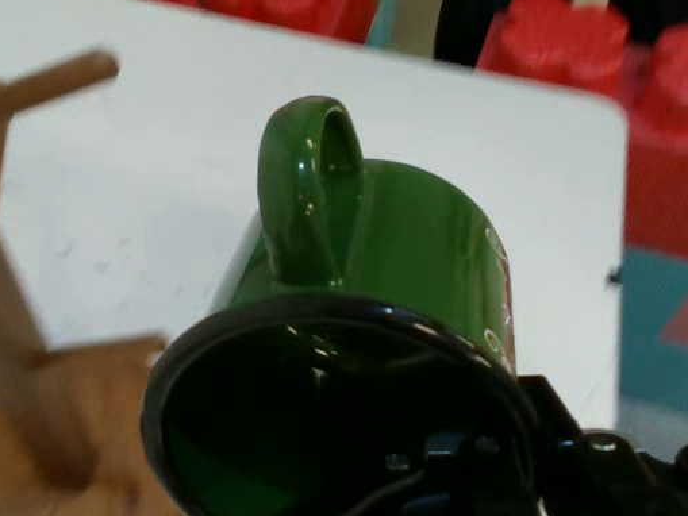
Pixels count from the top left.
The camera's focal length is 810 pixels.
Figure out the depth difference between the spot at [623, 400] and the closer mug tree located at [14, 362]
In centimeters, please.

78.4 cm

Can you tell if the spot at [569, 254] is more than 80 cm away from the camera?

no

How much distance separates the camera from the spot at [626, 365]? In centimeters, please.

107.9 cm

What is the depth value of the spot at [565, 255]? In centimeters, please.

60.0 cm

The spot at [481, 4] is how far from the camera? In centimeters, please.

100.0 cm

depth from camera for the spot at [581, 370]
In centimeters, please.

53.8 cm

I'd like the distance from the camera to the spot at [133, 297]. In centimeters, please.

55.9 cm

